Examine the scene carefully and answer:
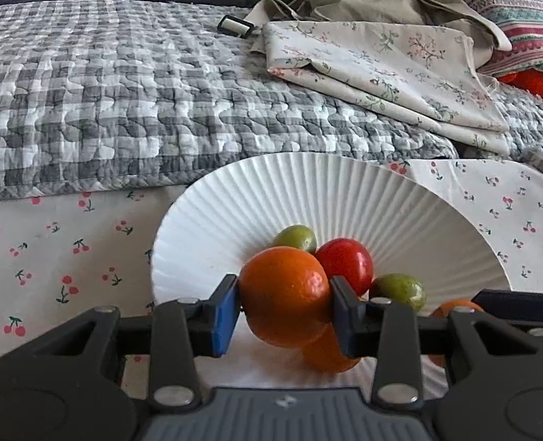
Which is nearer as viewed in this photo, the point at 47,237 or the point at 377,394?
the point at 377,394

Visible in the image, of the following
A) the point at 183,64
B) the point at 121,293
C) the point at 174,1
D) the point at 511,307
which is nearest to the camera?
the point at 511,307

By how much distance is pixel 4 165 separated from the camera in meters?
0.23

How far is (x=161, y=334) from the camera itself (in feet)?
0.28

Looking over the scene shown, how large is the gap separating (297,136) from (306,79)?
0.229 feet

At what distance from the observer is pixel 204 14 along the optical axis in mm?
576

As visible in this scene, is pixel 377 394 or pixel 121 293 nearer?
pixel 377 394

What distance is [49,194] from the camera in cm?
25.1

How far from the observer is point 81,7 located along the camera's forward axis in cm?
51.4

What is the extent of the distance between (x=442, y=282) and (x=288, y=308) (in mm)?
147

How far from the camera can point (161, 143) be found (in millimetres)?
281

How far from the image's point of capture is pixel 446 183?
334 millimetres

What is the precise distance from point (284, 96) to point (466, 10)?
405mm

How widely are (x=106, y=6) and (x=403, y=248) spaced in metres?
0.61

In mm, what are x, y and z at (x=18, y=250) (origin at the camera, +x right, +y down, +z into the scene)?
(-171, 23, 215)

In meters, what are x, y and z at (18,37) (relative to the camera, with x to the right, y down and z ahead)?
(-0.322, -0.222, 0.358)

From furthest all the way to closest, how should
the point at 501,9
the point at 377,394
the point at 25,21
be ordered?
the point at 501,9 > the point at 25,21 > the point at 377,394

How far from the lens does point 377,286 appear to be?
0.21 m

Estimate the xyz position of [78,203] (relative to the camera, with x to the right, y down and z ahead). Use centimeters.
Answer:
(-14.1, -1.1, 25.3)

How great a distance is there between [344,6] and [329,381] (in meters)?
0.56

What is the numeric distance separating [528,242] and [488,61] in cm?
36.2

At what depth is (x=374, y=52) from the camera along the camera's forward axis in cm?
46.8
